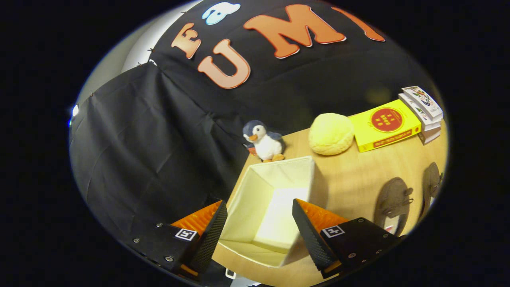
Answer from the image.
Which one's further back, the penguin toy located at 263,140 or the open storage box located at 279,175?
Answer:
The penguin toy.
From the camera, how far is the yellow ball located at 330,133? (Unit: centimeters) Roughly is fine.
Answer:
Looks like 33 centimeters.
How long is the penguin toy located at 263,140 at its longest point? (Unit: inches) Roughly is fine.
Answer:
I'd put the penguin toy located at 263,140 at 8 inches.
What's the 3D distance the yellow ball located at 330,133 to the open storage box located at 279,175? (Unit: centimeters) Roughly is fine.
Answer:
Straight line: 20 centimeters.
